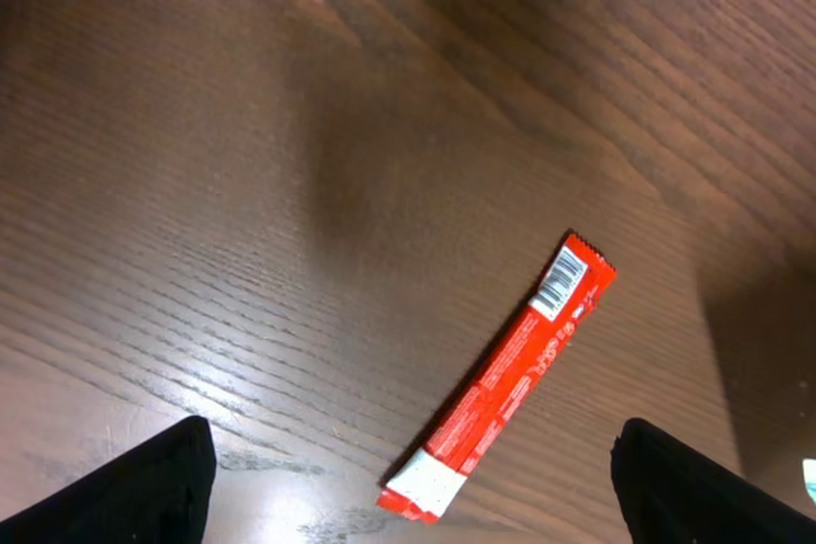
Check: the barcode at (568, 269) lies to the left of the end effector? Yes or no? No
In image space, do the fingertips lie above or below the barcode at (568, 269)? Below
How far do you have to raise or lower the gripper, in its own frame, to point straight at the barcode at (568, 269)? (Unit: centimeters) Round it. Down 3 centimeters
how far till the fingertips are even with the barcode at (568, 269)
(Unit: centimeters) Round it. 14 centimeters
